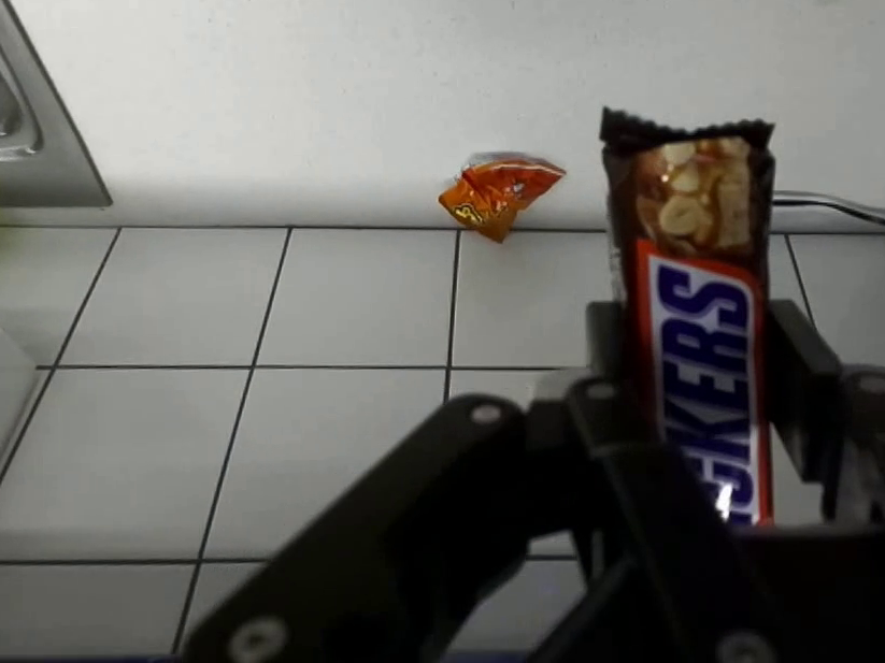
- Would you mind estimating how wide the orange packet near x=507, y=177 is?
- Roughly 10.9 centimeters.
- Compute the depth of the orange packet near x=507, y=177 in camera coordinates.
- Its depth is about 85.9 centimeters.
